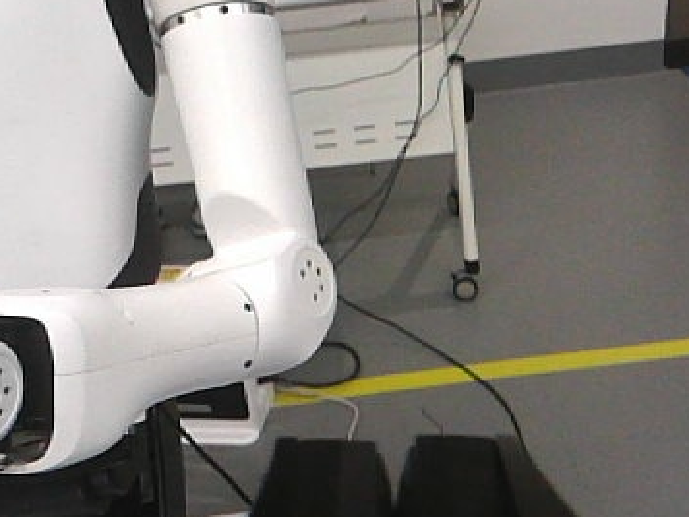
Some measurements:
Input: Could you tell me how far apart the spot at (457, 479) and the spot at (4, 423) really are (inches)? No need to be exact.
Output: Around 15 in, point to point.
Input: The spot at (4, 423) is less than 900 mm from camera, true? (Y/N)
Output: Y
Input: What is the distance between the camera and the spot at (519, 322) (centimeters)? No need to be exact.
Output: 209 cm, roughly.
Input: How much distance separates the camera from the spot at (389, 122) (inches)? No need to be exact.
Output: I'd estimate 85 in.
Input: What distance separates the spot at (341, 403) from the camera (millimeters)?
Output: About 1966 mm from the camera.
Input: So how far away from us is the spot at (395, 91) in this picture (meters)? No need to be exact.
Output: Its depth is about 2.13 m.
